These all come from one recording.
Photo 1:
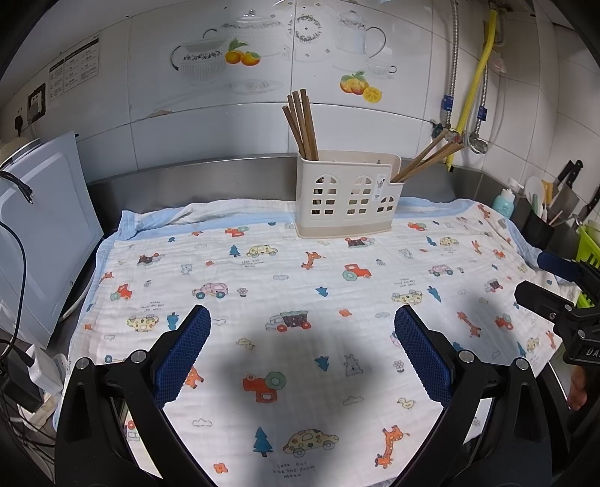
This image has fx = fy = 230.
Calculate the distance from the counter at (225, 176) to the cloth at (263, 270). 213 mm
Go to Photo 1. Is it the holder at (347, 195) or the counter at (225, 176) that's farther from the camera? the counter
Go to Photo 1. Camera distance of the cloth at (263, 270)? 340 mm
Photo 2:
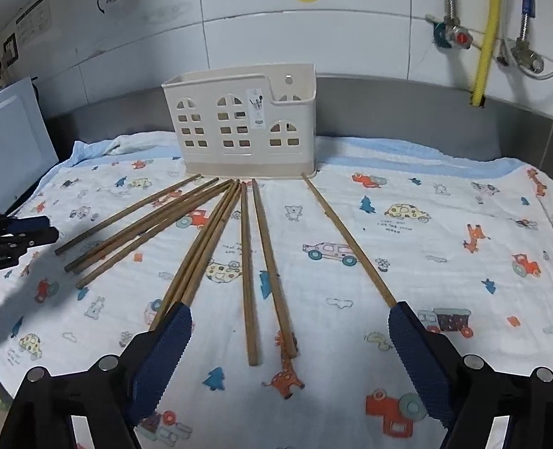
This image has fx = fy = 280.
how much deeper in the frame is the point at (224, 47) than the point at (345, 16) 69 mm
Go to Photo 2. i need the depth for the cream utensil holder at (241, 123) 331 mm
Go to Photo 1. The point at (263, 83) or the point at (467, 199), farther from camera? the point at (467, 199)
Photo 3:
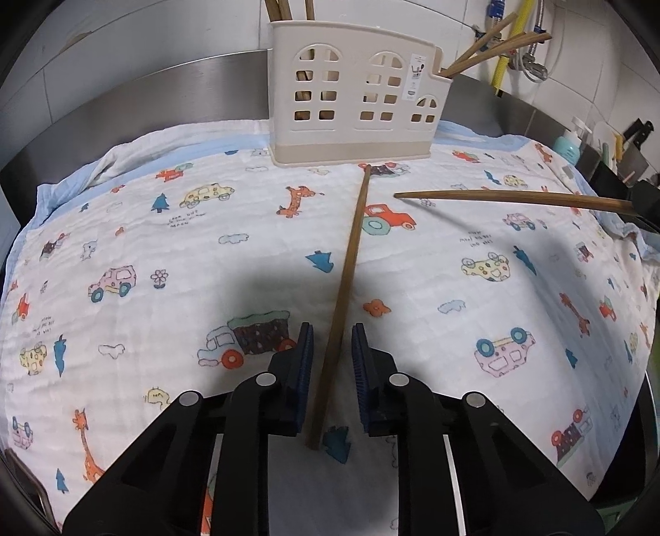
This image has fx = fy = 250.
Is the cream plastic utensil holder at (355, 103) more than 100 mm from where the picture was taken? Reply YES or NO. YES
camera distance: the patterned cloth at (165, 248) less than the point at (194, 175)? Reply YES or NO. YES
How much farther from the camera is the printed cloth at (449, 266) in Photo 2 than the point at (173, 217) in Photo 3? 62 mm
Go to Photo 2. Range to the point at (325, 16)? 341 mm
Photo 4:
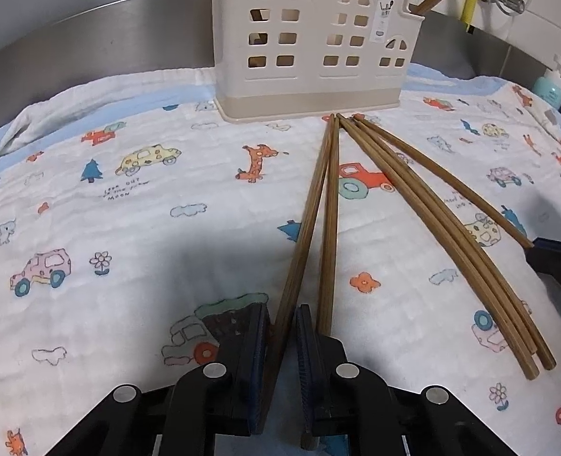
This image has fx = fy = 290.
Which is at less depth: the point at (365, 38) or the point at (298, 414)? the point at (298, 414)
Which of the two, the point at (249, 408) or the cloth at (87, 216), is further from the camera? the cloth at (87, 216)
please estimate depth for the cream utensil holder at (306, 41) 193 mm
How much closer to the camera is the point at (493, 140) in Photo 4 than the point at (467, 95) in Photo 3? 74 mm
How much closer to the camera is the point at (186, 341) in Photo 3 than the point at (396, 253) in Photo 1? 272 mm
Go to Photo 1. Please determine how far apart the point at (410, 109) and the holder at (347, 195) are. 308 mm
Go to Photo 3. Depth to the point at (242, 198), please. 194 mm
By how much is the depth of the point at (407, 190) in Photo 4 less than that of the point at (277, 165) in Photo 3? 47 mm
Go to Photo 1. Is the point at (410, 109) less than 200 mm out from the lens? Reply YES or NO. NO
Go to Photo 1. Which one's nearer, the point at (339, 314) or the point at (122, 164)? the point at (339, 314)
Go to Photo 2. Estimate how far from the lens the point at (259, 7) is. 348 mm
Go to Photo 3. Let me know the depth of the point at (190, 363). 110 mm
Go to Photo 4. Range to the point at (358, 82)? 239 mm
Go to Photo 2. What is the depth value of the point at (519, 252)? 233 mm
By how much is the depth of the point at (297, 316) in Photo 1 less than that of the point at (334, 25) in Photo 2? 70 mm
